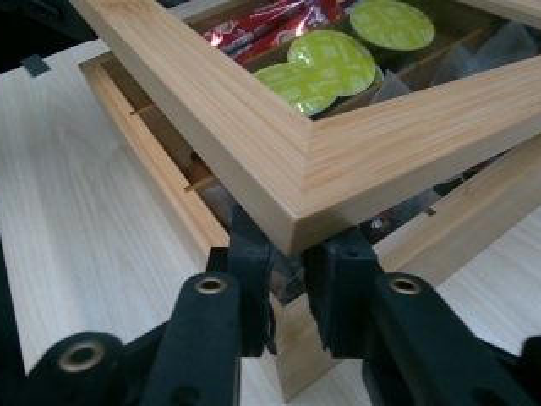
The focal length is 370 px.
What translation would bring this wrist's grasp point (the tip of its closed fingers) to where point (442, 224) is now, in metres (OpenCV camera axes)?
(0.060, 0.001, 0.026)

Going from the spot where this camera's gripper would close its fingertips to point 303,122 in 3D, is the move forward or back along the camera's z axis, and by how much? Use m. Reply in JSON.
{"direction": "back", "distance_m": 0.020}

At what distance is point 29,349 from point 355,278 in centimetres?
20.3

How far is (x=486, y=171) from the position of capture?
0.496ft

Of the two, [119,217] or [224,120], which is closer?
[224,120]

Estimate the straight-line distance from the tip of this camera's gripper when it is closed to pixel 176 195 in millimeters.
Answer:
64

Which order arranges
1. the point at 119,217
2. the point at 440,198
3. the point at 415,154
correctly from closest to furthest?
the point at 415,154 → the point at 440,198 → the point at 119,217

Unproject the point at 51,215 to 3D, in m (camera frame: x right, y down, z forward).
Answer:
(-0.157, 0.009, 0.254)

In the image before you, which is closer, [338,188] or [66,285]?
[338,188]

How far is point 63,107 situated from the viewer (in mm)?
337

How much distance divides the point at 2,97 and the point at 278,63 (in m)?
0.307

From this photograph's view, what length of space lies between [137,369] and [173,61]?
9.4cm

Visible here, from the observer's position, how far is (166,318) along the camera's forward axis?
0.661 feet

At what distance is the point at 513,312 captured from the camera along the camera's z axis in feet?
0.627

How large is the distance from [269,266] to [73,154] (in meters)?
0.276

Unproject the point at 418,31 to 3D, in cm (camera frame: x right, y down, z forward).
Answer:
(9.1, -10.6, 23.0)

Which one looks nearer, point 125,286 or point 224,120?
point 224,120

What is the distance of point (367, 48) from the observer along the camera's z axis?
0.227 metres

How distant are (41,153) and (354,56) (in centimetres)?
25.8

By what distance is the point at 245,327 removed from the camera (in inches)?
3.03

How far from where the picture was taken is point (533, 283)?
20.0 centimetres

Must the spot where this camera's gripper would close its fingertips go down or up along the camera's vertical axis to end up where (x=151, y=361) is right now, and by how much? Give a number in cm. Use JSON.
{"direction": "down", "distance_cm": 2.2}

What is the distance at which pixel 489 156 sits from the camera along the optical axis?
113 millimetres

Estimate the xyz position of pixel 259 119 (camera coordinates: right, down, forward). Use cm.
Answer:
(-0.3, -2.1, 9.2)

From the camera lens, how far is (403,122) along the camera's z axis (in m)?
0.098

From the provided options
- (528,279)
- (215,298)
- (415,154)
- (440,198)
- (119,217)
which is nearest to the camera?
(215,298)

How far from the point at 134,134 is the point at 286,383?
0.449 feet
